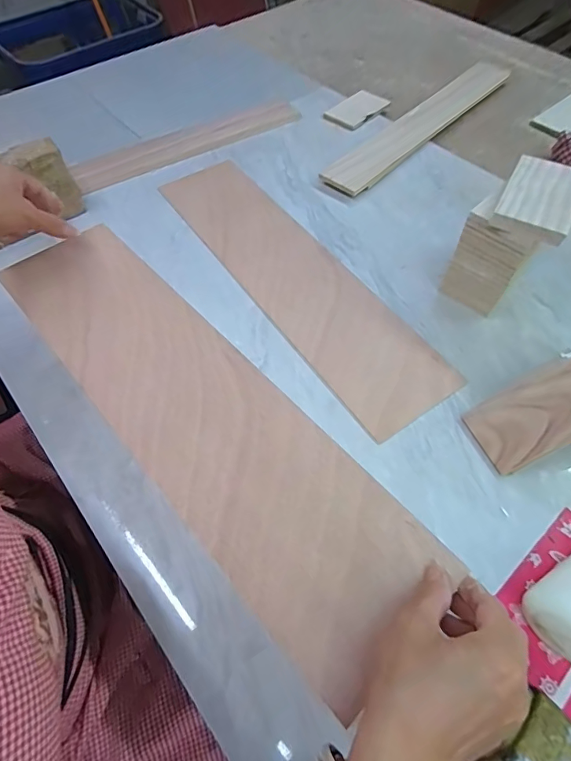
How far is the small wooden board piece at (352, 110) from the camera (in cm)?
82.0
